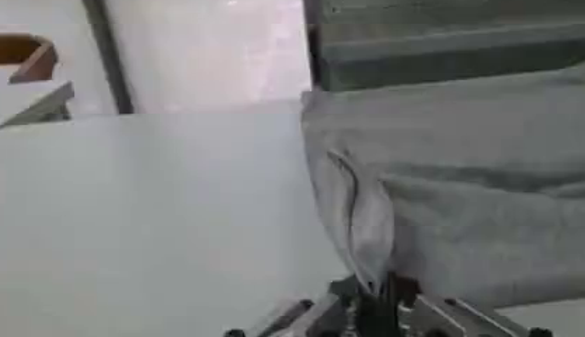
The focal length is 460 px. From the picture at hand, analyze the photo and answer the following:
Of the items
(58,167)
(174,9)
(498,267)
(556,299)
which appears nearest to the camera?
(556,299)

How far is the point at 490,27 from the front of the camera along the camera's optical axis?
102.5cm

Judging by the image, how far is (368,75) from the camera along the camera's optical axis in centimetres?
139.7

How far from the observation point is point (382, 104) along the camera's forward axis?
0.45 meters

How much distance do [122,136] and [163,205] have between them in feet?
0.54

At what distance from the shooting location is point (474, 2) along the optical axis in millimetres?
1267

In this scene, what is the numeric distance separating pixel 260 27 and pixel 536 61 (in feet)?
2.95

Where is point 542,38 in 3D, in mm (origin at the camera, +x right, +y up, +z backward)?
(566, 295, -994)

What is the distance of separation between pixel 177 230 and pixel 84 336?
8.6 cm

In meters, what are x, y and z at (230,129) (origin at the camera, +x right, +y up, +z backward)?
(-0.057, 0.036, -0.450)

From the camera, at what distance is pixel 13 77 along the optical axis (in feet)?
3.83

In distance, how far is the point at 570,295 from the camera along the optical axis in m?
0.20

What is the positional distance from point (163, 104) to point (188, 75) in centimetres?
15.3

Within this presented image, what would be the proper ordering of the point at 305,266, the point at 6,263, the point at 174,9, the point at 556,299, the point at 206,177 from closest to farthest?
the point at 556,299, the point at 305,266, the point at 6,263, the point at 206,177, the point at 174,9

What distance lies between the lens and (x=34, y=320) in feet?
0.79

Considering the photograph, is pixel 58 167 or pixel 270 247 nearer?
pixel 270 247

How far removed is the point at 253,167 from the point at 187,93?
141.7 cm

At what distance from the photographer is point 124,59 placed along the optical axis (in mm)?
1686

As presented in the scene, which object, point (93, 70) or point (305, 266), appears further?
point (93, 70)

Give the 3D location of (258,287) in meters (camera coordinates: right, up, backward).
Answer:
(-0.017, -0.061, -0.240)

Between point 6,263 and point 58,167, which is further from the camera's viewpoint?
point 58,167

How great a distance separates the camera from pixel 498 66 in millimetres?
1364

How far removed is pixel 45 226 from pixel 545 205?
0.32m
